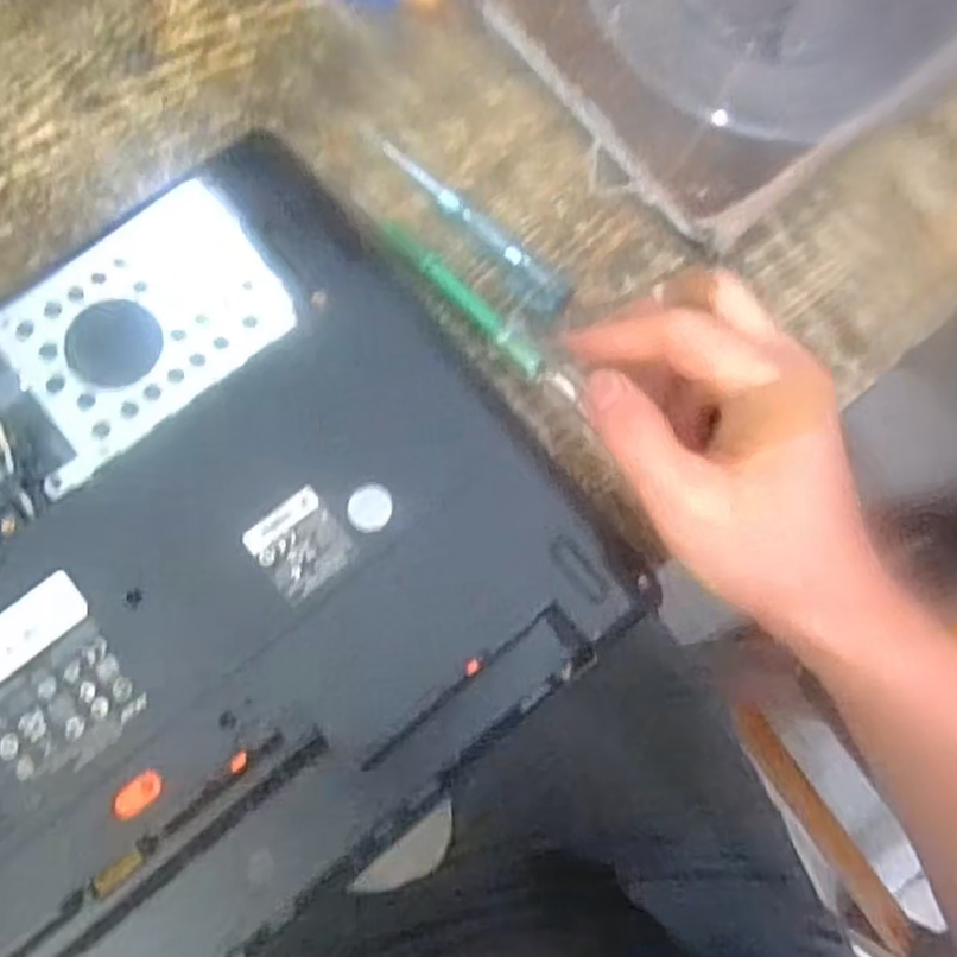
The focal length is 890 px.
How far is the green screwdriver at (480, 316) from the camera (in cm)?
35.0
